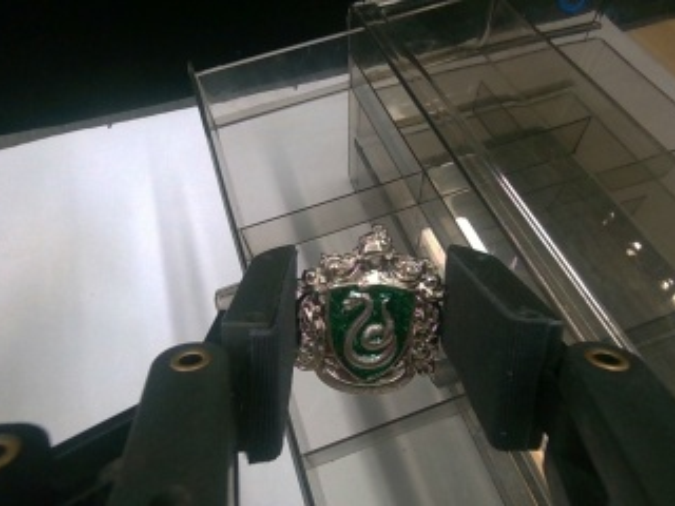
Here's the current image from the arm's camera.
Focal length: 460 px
Are the camera and pixel (349, 203) separated by more than 100 mm?
(1) Yes
(2) No
1

Estimate depth: the open drawer at (340, 211).
(1) 159 mm
(2) 82 mm
1

Which is closer to the camera if you compare the silver crest badge at (368, 310) and pixel (26, 222)?
(1) the silver crest badge at (368, 310)
(2) pixel (26, 222)
1

Pixel (140, 262) nearer to the lens than pixel (146, 443)?
(1) Yes
(2) No
2

I'm trying to figure out if pixel (644, 401) or pixel (471, 281) is closer to the camera. Which?
(1) pixel (471, 281)
(2) pixel (644, 401)
2

